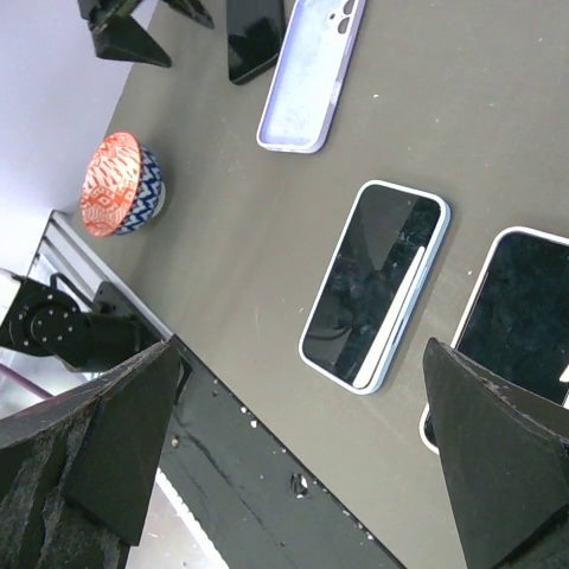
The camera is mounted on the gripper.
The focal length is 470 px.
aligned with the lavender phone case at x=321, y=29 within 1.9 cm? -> No.
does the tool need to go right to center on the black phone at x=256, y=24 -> No.
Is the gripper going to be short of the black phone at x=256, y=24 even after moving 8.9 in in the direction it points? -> Yes.
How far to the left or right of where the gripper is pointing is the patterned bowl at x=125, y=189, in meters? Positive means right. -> -0.198
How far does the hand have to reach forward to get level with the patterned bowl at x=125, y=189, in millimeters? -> 323
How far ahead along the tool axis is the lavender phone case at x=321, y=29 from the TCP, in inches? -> 14.6
